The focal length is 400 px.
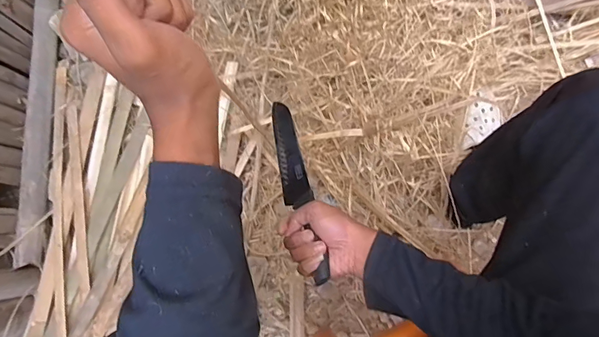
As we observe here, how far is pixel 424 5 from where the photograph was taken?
69.1 centimetres

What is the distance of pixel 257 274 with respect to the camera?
765 mm

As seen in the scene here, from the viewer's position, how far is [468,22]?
719 mm

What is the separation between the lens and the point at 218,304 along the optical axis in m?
0.25

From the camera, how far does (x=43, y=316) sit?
699 mm

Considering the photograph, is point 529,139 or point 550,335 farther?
point 529,139

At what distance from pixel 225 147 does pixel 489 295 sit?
0.53m

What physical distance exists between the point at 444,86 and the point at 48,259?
75.8cm

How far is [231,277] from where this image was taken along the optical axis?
0.26 m

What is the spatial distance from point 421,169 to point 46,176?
686mm

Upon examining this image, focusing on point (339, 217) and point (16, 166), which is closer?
point (339, 217)

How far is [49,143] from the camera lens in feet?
2.50

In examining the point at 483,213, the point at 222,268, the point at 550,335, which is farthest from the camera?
the point at 483,213

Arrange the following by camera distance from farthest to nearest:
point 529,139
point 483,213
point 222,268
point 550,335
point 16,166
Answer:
point 16,166 > point 483,213 > point 529,139 > point 550,335 > point 222,268

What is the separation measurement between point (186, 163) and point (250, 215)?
51.4cm

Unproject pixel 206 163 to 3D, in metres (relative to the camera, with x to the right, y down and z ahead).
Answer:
(-0.060, -0.003, 0.260)

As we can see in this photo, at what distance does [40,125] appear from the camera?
2.492ft

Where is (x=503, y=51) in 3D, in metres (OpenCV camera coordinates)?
(0.391, -0.224, 0.774)

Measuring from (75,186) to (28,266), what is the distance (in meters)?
0.16

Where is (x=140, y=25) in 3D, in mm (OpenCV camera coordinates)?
(-81, -73, 206)

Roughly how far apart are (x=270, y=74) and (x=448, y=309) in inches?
21.13

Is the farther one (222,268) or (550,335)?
(550,335)

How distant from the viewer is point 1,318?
66.3 centimetres
